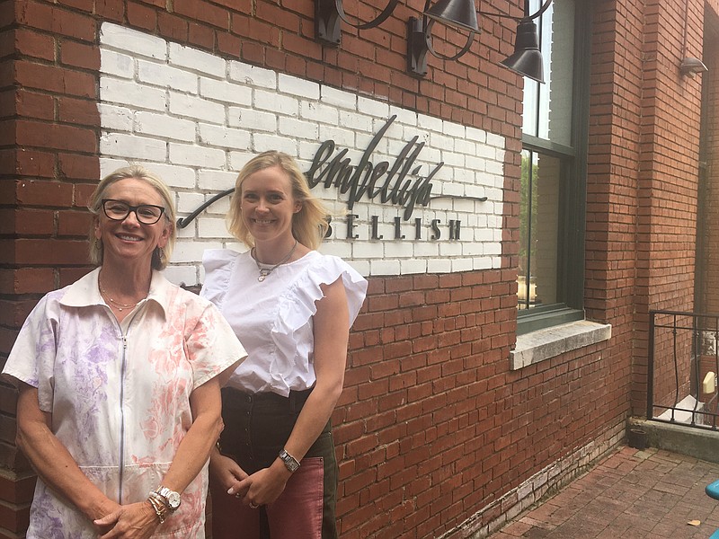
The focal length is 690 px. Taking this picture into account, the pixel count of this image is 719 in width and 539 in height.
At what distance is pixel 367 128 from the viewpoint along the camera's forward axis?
3436 millimetres

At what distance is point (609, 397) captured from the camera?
633cm

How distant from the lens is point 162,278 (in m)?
2.04

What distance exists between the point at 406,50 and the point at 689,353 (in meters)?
5.96

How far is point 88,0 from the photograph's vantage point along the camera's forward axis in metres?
2.20

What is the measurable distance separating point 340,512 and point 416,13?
2612 millimetres

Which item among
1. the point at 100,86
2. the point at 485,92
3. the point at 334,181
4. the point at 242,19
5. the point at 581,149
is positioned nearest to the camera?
the point at 100,86

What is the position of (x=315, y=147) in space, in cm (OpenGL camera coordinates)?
(-20, 55, -314)

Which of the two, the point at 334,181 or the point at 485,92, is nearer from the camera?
the point at 334,181

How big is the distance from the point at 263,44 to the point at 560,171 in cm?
403

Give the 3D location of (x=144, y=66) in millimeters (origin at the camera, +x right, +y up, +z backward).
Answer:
(-740, 700, -2383)

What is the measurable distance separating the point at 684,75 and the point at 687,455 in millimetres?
3890

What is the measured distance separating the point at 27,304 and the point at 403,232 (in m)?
2.05

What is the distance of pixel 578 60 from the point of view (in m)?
6.19

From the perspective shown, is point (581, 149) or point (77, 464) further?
point (581, 149)

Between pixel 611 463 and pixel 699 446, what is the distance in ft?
2.81

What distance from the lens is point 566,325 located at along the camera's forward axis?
19.1ft

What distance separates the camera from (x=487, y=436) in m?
4.50

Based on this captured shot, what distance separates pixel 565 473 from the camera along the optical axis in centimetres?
553

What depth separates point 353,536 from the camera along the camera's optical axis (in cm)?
342

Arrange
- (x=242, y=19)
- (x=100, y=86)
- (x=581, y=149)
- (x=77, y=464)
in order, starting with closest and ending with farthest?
(x=77, y=464)
(x=100, y=86)
(x=242, y=19)
(x=581, y=149)

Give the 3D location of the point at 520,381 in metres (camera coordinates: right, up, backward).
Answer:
(1.13, -0.78, -4.85)

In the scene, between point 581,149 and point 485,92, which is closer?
point 485,92
